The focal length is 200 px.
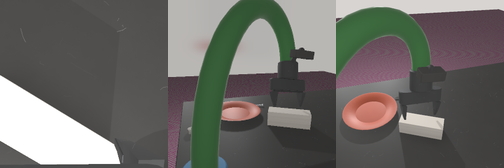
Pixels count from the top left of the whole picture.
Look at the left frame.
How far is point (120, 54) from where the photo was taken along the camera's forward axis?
0.783 ft

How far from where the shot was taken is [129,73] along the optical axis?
0.24 meters

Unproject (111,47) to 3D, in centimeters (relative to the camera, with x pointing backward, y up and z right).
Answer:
(-23.7, 4.1, 3.1)

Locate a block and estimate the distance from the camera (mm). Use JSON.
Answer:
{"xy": [35, 126], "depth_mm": 167}

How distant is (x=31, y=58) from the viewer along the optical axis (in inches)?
8.55

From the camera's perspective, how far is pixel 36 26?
22.1cm

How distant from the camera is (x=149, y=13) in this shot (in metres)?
0.25

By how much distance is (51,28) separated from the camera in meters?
0.22

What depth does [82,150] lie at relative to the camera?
173 millimetres

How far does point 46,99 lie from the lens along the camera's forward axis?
0.713ft
